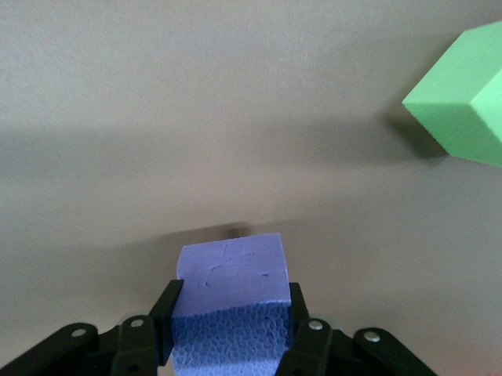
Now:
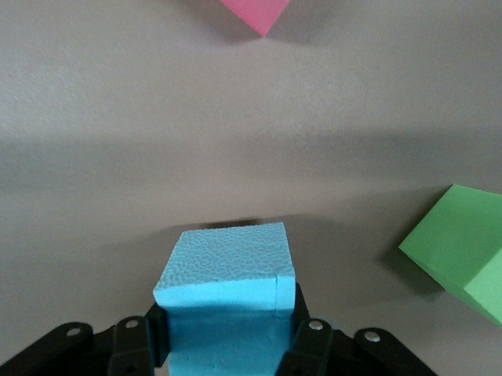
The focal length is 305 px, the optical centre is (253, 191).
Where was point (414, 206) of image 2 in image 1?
[421, 54]
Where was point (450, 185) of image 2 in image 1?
[462, 30]
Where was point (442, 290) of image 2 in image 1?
[447, 154]
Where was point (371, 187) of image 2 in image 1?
[376, 28]
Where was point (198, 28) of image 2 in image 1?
out of view
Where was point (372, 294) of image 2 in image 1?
[374, 154]
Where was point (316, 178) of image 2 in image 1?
[317, 14]
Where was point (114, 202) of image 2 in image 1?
[102, 30]
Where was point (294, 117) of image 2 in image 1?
out of view
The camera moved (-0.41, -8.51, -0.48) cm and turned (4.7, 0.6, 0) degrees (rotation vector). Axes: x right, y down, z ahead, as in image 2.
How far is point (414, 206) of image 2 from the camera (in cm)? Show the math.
In image 1: (421, 54)
Lens distortion: small
Corrected for the turn = (421, 54) rotated by (-4.7, -0.6, 0) degrees = (412, 84)
Disparity in y = 84 − 206 = -122 px
Pixels from centre = 84 − 191 = -107 px
Depth = (focal length × move down − pixels from centre × move ahead) ÷ disparity = (305 × (-8.51) − (-107) × (-0.48)) ÷ (-122) = (-2595.55 − 51.36) ÷ (-122) = -2646.91 ÷ (-122) = 21.7 cm
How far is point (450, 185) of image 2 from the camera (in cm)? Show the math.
In image 1: (462, 30)
Lens distortion: small
Corrected for the turn = (462, 30) rotated by (-4.7, -0.6, 0) degrees = (449, 62)
Disparity in y = 62 − 185 = -123 px
Pixels from centre = 62 − 191 = -129 px
Depth = (focal length × move down − pixels from centre × move ahead) ÷ disparity = (305 × (-8.51) − (-129) × (-0.48)) ÷ (-123) = (-2595.55 − 61.92) ÷ (-123) = -2657.47 ÷ (-123) = 21.6 cm
